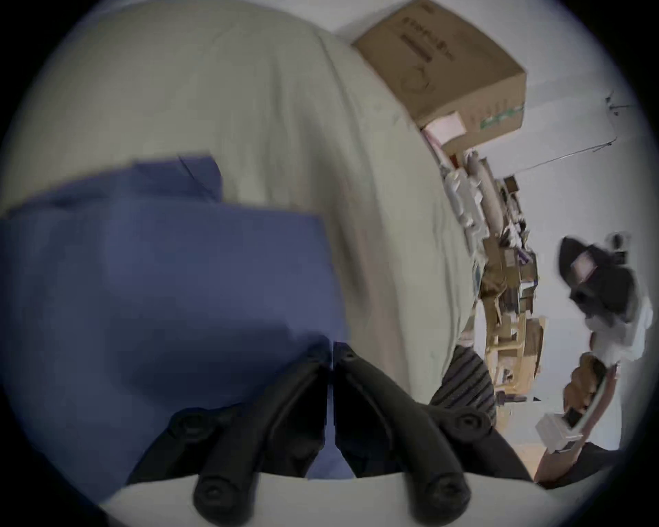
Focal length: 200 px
Between pixel (476, 126) and pixel (403, 142), the object deeper in the scene is pixel (476, 126).
Between pixel (427, 255) and pixel (435, 135), the object deeper in the scene is pixel (435, 135).
Between pixel (277, 171) and pixel (368, 163), the object deeper in the scene is pixel (368, 163).
